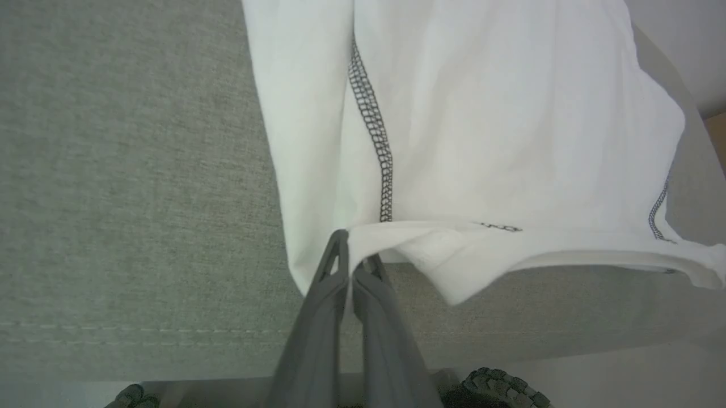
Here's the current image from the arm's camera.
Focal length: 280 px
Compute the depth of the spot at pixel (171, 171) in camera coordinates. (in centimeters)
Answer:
10.6
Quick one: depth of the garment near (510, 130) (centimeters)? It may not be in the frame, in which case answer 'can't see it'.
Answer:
17.9
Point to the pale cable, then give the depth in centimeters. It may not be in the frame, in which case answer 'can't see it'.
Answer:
can't see it
